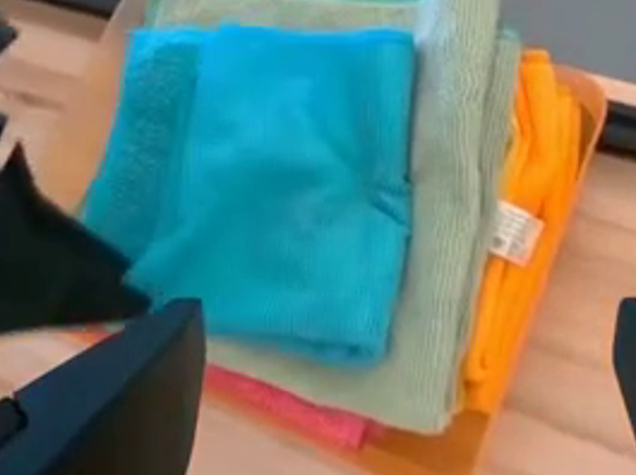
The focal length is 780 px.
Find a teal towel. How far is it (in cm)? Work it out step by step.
Pixel: (250, 188)
Edge pixels: (243, 341), (253, 29)
Apparent size = sqrt((253 - 243)**2 + (341 - 29)**2) = 312 px
Real size ~ 14.0 cm
Depth = focal length * real size / apparent size = 780 * 14.0 / 312 = 35.0 cm
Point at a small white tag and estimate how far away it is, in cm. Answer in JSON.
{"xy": [517, 226], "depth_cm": 32.1}
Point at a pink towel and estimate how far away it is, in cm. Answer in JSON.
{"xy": [320, 421], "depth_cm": 32.7}
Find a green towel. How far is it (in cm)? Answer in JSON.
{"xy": [399, 392], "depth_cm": 31.1}
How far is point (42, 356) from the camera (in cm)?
42.4
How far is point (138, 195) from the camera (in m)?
0.365
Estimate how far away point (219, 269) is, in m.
0.341
